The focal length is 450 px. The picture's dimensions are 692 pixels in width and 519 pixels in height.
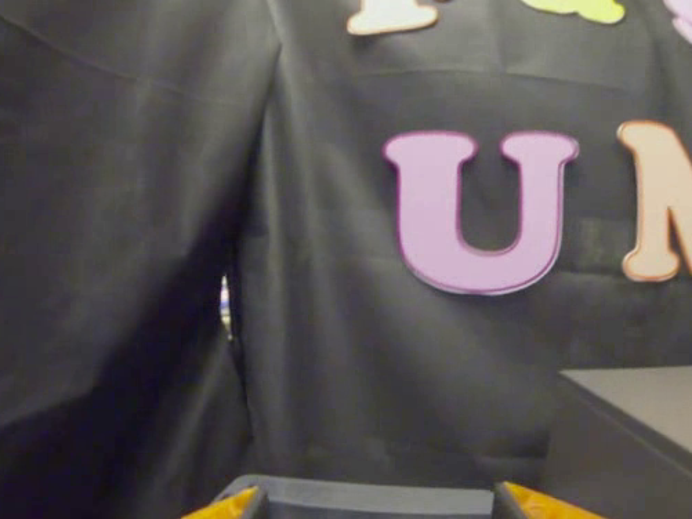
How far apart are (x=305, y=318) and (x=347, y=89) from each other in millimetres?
463

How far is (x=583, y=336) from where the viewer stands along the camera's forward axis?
0.64m

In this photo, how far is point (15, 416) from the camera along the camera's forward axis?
0.858ft

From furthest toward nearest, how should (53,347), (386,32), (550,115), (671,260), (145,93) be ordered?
1. (386,32)
2. (550,115)
3. (671,260)
4. (145,93)
5. (53,347)

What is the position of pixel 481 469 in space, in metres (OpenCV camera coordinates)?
(0.228, 0.413, 0.673)

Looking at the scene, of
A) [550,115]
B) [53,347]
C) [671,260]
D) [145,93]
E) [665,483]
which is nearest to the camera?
[665,483]

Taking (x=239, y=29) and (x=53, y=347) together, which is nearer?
(x=53, y=347)

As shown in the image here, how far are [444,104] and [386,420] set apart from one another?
0.62 metres

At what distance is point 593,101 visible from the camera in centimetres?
64.3

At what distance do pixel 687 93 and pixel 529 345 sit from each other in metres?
0.63

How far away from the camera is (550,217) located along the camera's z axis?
2.142 ft

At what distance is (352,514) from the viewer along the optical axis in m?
0.43

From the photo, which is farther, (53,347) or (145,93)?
(145,93)

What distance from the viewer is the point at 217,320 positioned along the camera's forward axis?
66.5 centimetres

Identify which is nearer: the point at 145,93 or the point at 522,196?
the point at 145,93

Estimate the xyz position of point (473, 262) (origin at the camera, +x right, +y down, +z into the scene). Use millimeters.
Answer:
(200, 4, 696)

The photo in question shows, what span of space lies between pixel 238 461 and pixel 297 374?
18.6 centimetres

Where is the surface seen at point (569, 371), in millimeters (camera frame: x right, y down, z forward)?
(242, 137, 434)

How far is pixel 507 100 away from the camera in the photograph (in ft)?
2.22

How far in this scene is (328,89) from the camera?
761mm

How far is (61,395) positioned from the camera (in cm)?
32.0

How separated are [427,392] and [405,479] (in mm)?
197

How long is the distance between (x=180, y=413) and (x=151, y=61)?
517mm
